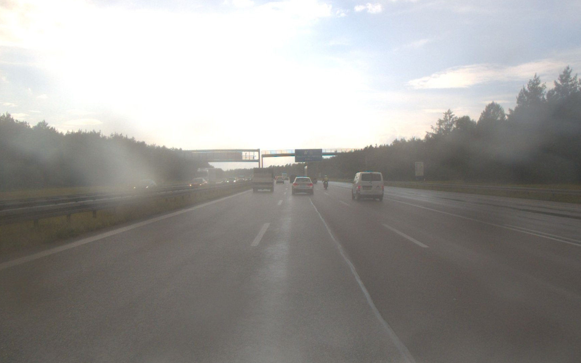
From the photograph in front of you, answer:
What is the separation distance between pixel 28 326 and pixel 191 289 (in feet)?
7.68

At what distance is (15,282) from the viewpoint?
8087 mm

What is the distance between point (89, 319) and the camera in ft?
19.3

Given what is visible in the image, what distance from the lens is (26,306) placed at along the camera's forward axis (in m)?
6.75

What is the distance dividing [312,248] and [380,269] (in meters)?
2.88

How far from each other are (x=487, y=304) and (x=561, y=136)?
5301 cm

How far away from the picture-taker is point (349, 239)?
1380cm

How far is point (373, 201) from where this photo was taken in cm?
3381

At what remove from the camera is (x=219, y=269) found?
9.11 metres

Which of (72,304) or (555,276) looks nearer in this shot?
(72,304)

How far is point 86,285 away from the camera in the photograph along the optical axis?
7937mm

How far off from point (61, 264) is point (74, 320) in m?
4.21

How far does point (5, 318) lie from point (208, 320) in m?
2.24

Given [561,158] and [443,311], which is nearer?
[443,311]

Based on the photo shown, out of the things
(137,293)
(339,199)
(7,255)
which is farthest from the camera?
(339,199)

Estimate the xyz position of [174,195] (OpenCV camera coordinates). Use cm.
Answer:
(-596, 69, 2807)

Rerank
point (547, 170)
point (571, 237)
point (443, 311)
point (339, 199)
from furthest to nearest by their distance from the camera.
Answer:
point (547, 170) → point (339, 199) → point (571, 237) → point (443, 311)

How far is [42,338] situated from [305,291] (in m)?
3.28

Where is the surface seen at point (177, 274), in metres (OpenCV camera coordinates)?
(-1.76, 1.39, 8.59)

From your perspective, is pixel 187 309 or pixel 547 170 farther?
pixel 547 170

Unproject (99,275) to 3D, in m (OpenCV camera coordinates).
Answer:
(-2.99, 1.40, 8.64)

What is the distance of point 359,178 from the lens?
3492 centimetres

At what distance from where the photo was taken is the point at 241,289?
7.57m
